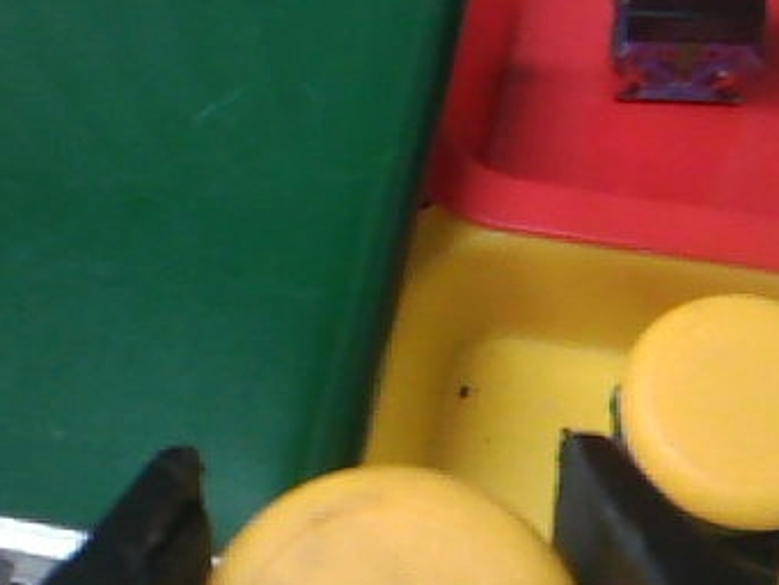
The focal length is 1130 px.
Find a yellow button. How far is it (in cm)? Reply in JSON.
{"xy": [743, 398], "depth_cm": 17.7}
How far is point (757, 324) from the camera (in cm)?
18.3
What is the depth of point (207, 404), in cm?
19.0
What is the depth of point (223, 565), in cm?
9.7
